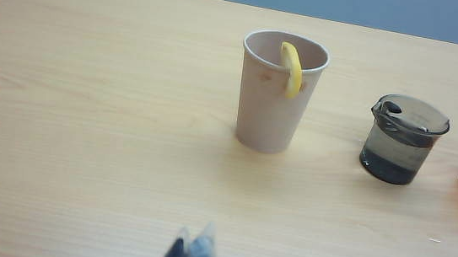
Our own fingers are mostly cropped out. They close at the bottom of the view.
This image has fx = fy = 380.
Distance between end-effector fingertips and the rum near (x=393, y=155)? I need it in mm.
The fingertips are 280 mm from the rum near (x=393, y=155).

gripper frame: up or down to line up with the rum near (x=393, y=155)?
In the tool frame, pointing straight at the rum near (x=393, y=155) requires the gripper to move down.

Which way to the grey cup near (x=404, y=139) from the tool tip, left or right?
Right!

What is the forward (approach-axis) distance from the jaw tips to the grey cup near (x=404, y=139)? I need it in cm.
I'd say 20.0 cm.

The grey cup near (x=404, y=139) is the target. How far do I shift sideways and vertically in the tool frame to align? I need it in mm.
To center the grey cup near (x=404, y=139) on the tool axis, the gripper moves 156 mm to the right and 103 mm down.

